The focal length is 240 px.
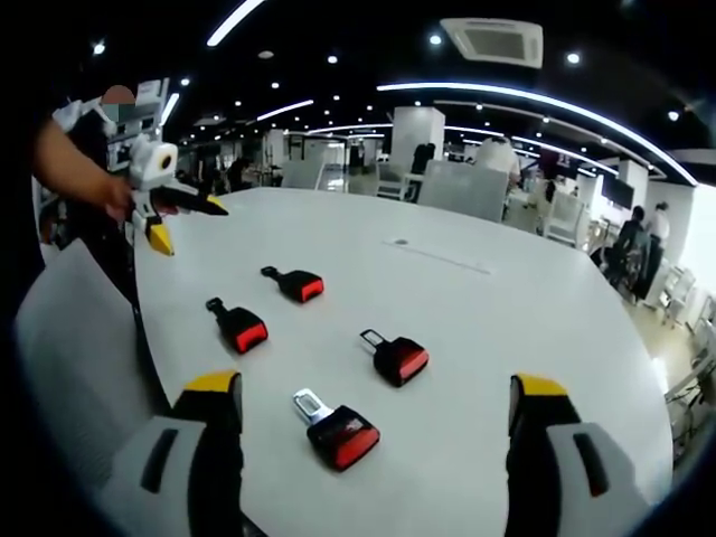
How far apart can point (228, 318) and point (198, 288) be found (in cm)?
18.4

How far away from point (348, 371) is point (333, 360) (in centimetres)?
2.4

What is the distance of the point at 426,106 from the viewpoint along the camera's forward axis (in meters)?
4.270

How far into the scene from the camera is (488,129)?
195.74 inches

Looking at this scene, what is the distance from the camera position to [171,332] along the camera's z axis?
261 mm

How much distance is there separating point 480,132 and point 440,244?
6596 mm

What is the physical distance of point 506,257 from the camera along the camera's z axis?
0.580 metres

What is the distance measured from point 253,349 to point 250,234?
501mm

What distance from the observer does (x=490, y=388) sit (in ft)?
0.719

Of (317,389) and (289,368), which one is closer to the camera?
(317,389)

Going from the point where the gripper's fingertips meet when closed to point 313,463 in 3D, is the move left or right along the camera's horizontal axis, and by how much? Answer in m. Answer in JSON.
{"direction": "left", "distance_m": 0.049}

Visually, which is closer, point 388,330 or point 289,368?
point 289,368

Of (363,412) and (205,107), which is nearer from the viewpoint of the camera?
(363,412)

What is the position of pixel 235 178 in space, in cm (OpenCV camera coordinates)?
(-280.4, -202.1, 415.5)

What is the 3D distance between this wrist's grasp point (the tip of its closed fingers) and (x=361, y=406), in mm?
109

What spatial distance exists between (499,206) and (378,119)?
5.985 metres

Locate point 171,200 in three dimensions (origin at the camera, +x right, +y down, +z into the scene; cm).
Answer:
(-30.5, -11.3, 25.9)

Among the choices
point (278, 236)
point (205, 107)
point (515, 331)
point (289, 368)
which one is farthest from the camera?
point (205, 107)

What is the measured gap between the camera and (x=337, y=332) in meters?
0.305

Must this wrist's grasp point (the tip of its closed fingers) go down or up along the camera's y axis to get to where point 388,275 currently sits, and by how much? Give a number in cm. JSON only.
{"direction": "up", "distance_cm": 5.7}

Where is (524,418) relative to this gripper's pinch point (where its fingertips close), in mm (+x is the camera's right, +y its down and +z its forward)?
(55, -6, -64)

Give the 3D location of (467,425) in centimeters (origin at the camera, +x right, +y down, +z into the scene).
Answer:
(9.9, 15.1, 18.1)

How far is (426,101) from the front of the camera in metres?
4.465

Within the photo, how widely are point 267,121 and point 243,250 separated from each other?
23.139 ft

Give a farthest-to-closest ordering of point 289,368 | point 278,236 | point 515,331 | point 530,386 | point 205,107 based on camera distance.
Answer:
point 205,107 → point 278,236 → point 515,331 → point 289,368 → point 530,386

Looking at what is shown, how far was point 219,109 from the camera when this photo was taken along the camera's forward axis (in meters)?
3.885

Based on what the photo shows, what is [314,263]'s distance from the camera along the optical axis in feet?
1.609
